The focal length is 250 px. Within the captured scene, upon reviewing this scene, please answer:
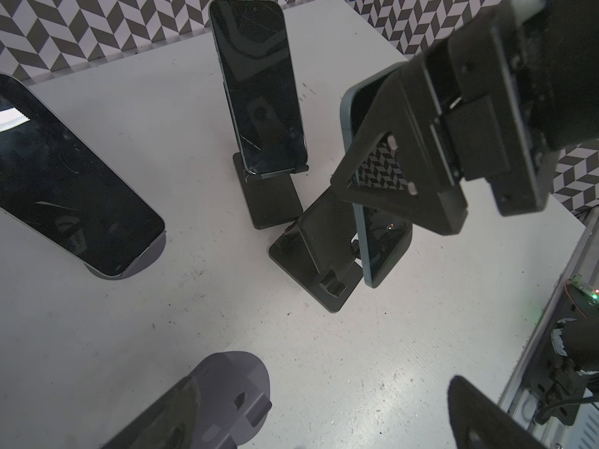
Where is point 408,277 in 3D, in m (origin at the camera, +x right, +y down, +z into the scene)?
(0.154, 0.070, 0.343)

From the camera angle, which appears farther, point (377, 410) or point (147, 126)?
point (147, 126)

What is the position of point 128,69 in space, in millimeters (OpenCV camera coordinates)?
(-260, -222, 418)

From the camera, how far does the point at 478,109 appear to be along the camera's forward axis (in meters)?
0.083

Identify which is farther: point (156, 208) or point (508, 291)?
point (508, 291)

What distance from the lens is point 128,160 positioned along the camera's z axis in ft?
1.157

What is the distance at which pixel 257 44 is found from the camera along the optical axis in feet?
0.882

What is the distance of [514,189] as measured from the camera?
88 millimetres

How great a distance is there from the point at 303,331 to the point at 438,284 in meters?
0.204

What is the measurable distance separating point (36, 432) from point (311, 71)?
577 mm

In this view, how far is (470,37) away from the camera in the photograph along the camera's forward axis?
78 mm

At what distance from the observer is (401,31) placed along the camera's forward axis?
1.975 feet

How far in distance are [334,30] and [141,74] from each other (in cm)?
39.1

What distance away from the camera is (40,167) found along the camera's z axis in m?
0.213

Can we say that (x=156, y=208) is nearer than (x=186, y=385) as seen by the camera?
No

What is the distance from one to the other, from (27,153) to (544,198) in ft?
1.053

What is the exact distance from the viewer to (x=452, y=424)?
3.09 inches
